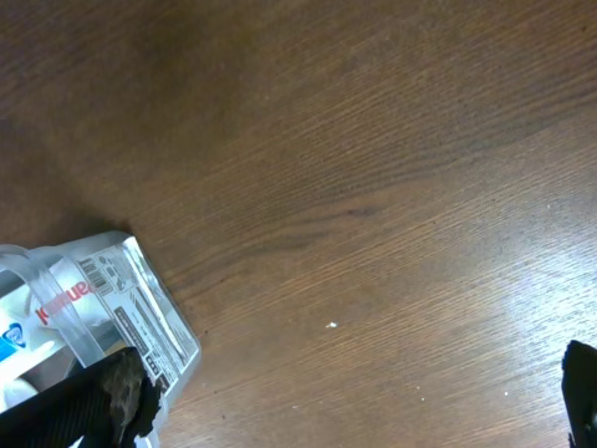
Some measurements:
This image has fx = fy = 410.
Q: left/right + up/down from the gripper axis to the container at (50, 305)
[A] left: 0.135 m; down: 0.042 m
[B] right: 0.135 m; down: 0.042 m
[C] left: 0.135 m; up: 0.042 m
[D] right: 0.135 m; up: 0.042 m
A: [A]
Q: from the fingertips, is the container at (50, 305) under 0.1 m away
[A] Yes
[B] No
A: [B]
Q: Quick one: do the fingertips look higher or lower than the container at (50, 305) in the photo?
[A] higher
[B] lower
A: [B]
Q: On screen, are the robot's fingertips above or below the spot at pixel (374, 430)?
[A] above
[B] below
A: [A]
